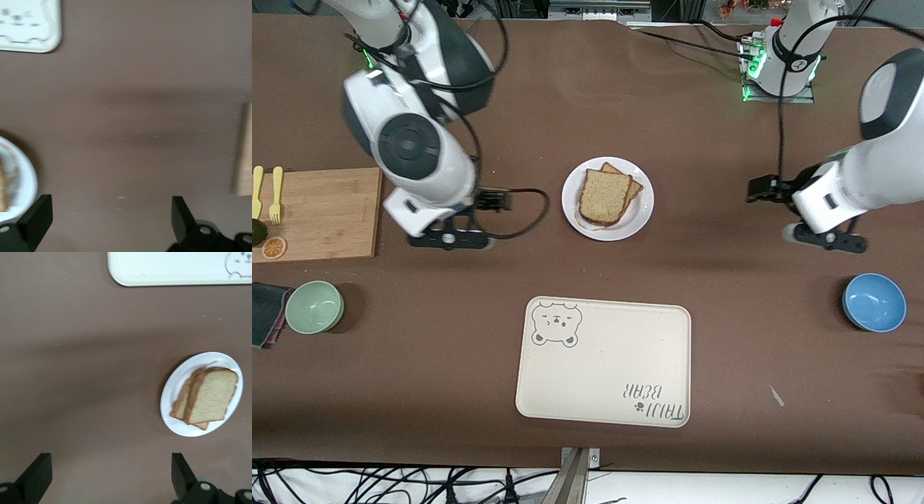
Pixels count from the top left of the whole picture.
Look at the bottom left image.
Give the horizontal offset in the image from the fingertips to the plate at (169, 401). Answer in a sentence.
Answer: Compared with the fingertips, the plate at (169, 401) sits off to the side by 11.6cm to the right.
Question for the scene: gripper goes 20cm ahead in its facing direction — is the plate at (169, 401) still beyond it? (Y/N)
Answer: Y.
